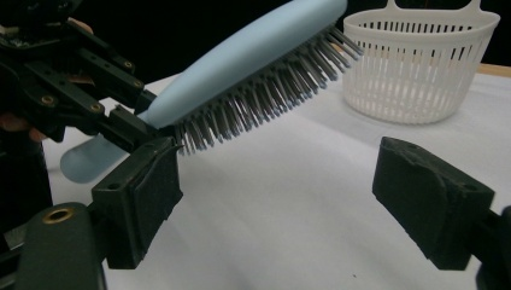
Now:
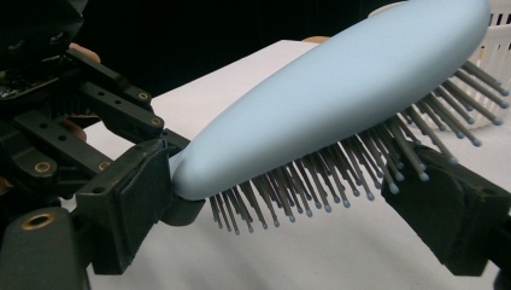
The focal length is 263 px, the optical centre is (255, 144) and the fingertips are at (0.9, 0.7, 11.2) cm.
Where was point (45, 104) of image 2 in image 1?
[47, 59]
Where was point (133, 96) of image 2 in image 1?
[119, 63]
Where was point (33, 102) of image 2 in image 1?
[38, 56]
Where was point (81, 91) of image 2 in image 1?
[77, 53]
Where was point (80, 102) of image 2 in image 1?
[74, 62]
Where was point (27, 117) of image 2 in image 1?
[35, 65]
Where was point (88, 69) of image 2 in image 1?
[83, 37]
